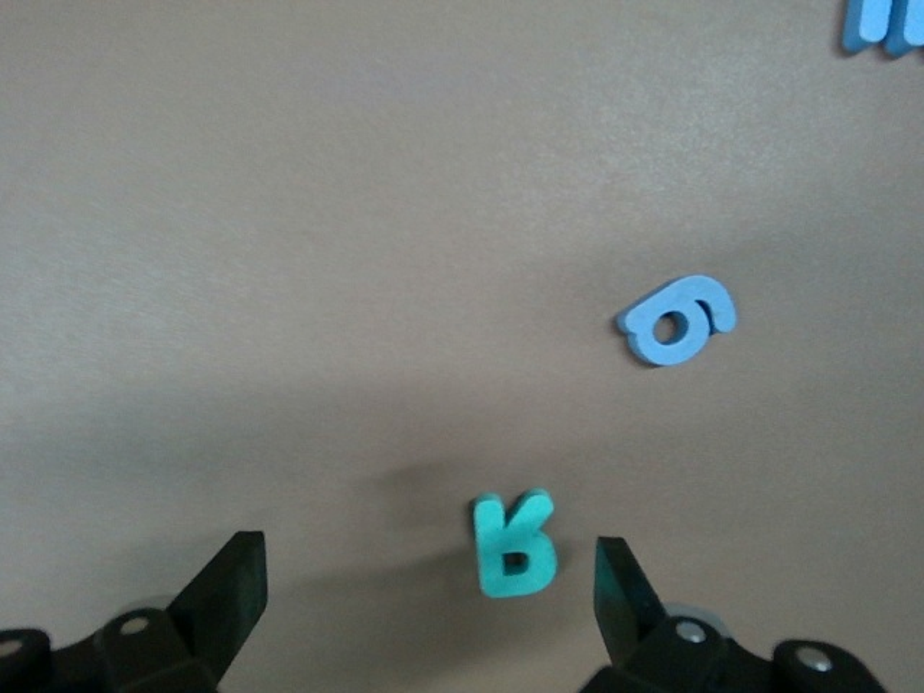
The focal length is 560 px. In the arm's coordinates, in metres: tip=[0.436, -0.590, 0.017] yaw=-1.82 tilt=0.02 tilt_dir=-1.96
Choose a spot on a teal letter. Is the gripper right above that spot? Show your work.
Teal letter: pixel (514, 543)
Spot straight below the gripper: (434, 530)
Offset right in the image: about 0.026 m
Offset up in the image: about -0.002 m
Image right, in the arm's axes = (cos(yaw), sin(yaw)) = (cos(-1.82), sin(-1.82)) = (-0.247, -0.969)
Image up, in the arm's axes = (-sin(yaw), cos(yaw)) = (0.969, -0.247)
Move = offset right * image right + offset up * image up = 0.026 * (-0.247, -0.969) + (-0.002) * (0.969, -0.247) = (-0.008, -0.025) m
Target = tip + move = (0.436, -0.590) + (-0.008, -0.025) = (0.428, -0.615) m
Length of the move = sqrt((-0.008)^2 + (-0.025)^2) = 0.026 m
Lined up (within 0.02 m)? 0.026 >= 0.02, so no
